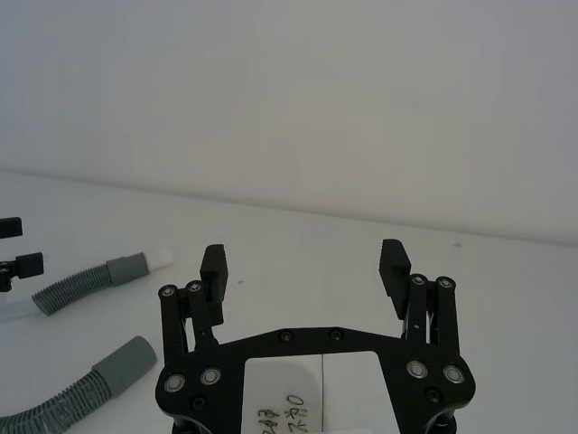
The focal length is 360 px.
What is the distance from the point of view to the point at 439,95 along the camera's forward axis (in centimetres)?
41.9

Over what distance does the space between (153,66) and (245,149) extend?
0.162 meters

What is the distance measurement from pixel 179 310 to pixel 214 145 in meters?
0.405

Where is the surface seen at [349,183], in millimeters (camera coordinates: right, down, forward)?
(82, -47, 499)

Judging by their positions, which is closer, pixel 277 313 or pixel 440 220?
pixel 277 313

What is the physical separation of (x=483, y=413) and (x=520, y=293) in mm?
168

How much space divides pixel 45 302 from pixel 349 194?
38.0 centimetres

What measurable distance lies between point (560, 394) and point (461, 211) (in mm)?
250

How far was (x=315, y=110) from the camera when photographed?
1.507 feet

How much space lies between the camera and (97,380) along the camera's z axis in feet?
0.838

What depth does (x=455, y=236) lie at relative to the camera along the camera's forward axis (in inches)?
18.94

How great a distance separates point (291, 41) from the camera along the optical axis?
1.380ft

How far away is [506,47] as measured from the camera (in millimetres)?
380

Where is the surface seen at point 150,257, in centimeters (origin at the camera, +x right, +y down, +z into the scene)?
(-16.2, 4.7, 40.9)

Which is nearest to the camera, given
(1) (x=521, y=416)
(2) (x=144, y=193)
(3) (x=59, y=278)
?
(1) (x=521, y=416)

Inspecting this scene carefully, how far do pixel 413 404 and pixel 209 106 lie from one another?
18.25 inches

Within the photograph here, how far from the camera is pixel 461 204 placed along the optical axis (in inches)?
19.02

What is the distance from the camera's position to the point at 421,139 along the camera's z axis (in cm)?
45.1

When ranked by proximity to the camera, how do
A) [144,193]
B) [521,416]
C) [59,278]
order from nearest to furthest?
1. [521,416]
2. [59,278]
3. [144,193]

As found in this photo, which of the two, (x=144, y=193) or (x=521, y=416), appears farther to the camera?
(x=144, y=193)

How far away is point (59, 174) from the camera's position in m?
0.598

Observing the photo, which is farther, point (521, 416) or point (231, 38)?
point (231, 38)

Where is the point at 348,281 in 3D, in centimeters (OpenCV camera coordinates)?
(6.3, 7.1, 39.0)
